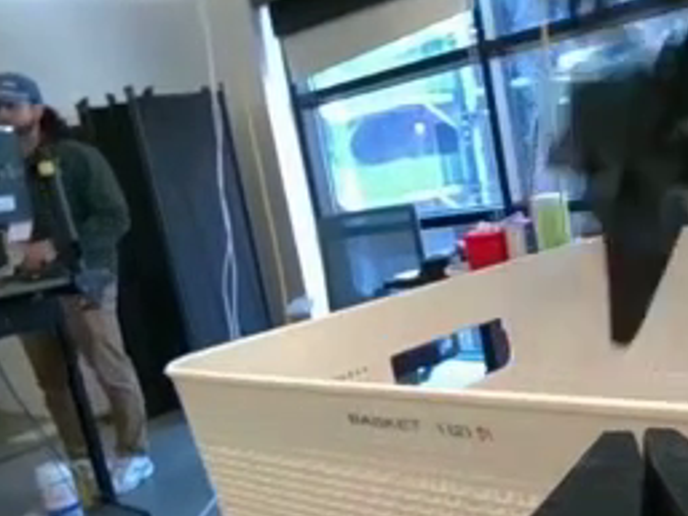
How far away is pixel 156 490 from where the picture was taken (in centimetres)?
376.5

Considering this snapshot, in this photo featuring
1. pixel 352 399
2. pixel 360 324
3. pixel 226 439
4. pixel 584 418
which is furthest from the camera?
pixel 360 324

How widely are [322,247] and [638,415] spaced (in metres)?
4.699

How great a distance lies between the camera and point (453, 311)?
1.410ft

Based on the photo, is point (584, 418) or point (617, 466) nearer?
point (617, 466)

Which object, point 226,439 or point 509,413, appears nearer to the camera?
point 509,413

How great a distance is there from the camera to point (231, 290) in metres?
4.828

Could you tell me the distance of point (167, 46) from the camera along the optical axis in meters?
5.048

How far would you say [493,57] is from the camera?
4.256m

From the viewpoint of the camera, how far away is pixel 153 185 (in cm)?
464.5

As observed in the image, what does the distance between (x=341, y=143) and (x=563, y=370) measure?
4663 mm

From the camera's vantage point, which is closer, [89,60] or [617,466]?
[617,466]

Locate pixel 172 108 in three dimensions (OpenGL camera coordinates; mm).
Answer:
(-825, 747, -4791)

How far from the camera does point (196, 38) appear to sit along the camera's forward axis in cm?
516.8

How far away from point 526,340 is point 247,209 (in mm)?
4597

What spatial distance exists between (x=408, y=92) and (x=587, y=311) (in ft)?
14.142

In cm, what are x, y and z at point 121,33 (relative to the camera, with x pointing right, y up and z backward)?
(-108.2, 113.2, -490.4)

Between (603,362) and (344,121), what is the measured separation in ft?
15.160

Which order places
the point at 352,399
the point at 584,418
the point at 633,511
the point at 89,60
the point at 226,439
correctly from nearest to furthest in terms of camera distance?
1. the point at 633,511
2. the point at 584,418
3. the point at 352,399
4. the point at 226,439
5. the point at 89,60

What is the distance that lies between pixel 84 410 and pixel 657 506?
3.496 meters

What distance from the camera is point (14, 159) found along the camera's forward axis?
144.42 inches

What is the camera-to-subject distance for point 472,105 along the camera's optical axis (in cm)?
440.3

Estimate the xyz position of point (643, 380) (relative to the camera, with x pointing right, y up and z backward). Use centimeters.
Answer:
(17.5, -7.2, -48.3)
